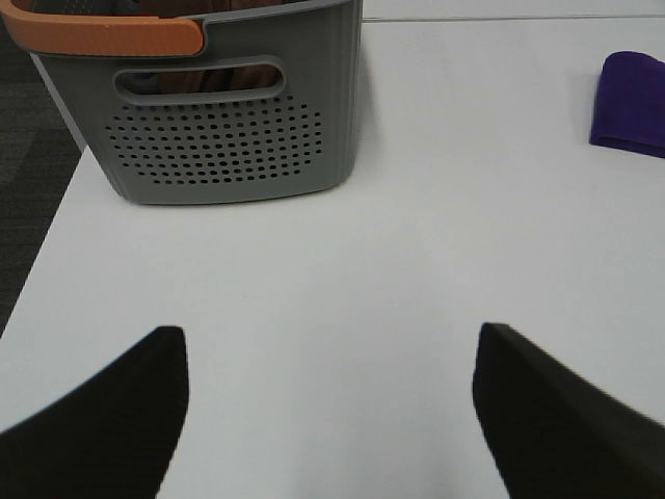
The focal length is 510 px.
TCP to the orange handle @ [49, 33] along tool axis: 25.2cm
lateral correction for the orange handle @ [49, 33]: left
